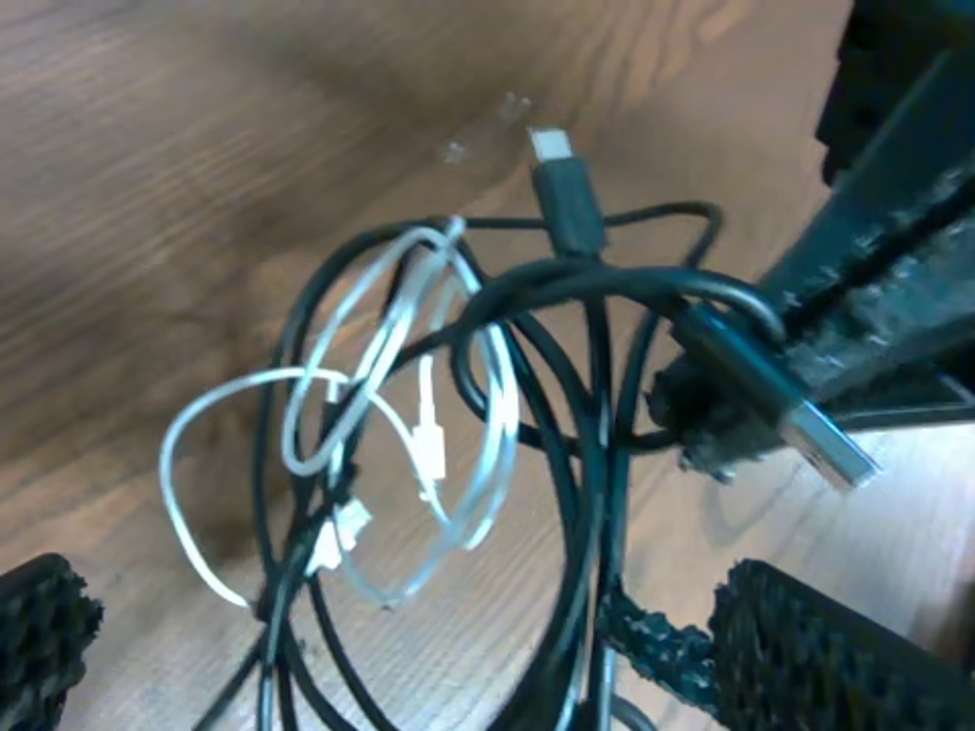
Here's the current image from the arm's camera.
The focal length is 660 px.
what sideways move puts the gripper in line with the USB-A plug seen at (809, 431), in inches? 2.4 right
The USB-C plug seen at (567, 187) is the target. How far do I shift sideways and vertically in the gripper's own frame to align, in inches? 1.3 right / 1.8 up
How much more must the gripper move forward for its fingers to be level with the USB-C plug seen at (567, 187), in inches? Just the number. 2.6
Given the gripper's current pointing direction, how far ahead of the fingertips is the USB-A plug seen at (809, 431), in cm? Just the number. 1.3
